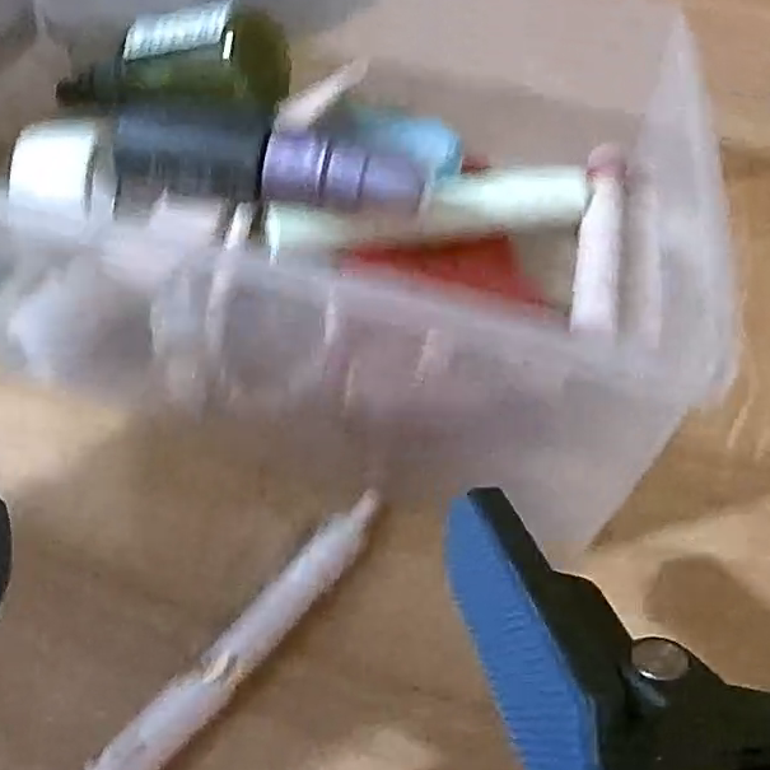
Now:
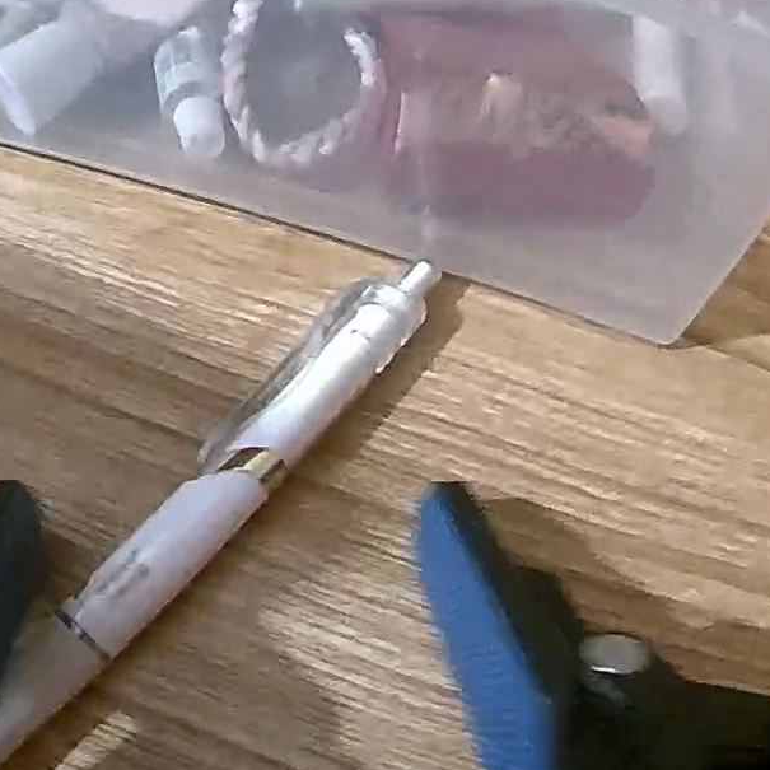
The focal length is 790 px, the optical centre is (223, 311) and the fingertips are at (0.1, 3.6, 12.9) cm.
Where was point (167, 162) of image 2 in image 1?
[162, 403]
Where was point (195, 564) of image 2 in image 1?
[179, 742]
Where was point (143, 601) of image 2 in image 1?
[141, 768]
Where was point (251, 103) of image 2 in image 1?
[226, 370]
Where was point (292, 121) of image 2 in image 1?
[262, 374]
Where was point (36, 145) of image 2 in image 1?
[53, 388]
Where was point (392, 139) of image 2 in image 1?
[345, 391]
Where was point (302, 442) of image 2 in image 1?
[265, 647]
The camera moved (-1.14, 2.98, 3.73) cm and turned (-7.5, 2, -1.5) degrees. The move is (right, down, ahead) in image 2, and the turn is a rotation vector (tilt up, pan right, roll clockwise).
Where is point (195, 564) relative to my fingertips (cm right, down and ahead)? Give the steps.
In image 1: (179, 742)
Lens distortion: too large to triangulate
Estimated depth ≈ 11.6 cm
Right of the camera ≈ -0.4 cm
Down from the camera ≈ 3.9 cm
From the fingertips = (right, down, depth) - fingertips = (-0.4, 3.9, 11.6) - (0.1, 3.6, 12.9) = (-0.5, 0.3, -1.3) cm
Between the fingers? yes
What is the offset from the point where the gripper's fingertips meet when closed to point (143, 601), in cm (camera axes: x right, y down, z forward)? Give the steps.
In image 1: (141, 768)
Lens distortion: too large to triangulate
Estimated depth ≈ 11.2 cm
Right of the camera ≈ -1.2 cm
Down from the camera ≈ 4.3 cm
From the fingertips = (right, down, depth) - fingertips = (-1.2, 4.3, 11.2) - (0.1, 3.6, 12.9) = (-1.3, 0.7, -1.7) cm
Between the fingers? yes
